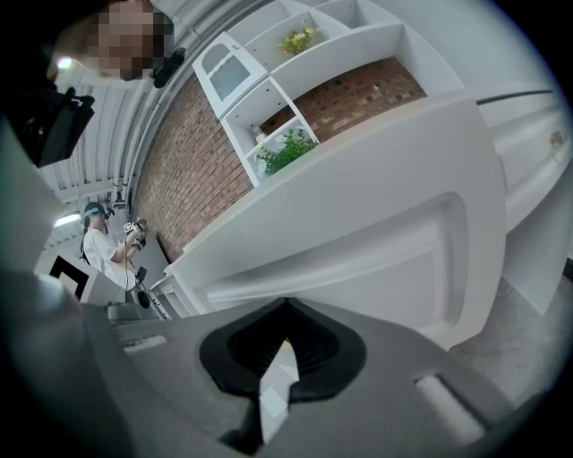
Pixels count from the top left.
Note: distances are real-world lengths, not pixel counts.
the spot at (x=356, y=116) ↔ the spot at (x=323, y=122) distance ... 0.18 metres.
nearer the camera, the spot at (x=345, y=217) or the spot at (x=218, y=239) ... The spot at (x=345, y=217).
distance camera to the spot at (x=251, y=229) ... 0.10 metres.
